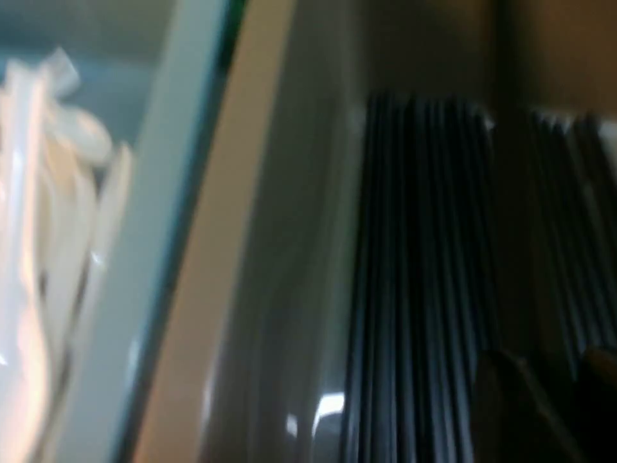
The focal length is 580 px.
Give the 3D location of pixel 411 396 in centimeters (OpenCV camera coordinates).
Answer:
(3.4, 5.5, 19.1)

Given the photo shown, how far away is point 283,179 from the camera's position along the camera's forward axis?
0.15 metres

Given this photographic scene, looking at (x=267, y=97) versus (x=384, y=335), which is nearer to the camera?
(x=267, y=97)

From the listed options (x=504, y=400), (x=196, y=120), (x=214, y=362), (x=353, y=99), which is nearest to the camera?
(x=504, y=400)

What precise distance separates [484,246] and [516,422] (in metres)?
0.13

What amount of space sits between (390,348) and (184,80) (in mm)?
111

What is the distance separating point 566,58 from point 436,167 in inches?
2.62

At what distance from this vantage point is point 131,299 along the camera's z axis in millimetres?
119

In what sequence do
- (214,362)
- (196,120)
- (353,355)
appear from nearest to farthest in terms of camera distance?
(214,362)
(196,120)
(353,355)

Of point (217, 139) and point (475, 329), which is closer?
point (217, 139)

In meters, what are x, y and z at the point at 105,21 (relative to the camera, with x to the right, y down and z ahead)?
(-0.074, -0.076, 0.218)

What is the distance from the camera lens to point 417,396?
191mm

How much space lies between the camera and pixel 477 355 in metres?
0.20

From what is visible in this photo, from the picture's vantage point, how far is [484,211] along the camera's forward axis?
8.52 inches

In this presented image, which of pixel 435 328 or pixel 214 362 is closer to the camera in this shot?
pixel 214 362

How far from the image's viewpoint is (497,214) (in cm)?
21.5

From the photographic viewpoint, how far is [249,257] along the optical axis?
12.5 centimetres

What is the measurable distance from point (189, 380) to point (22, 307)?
86 millimetres

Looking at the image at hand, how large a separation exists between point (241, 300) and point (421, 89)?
152mm

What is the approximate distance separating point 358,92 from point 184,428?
0.538 ft

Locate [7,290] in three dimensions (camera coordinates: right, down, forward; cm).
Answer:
(-8.7, 1.7, 17.3)

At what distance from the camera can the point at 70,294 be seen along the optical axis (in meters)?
0.18

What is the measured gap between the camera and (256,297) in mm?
133
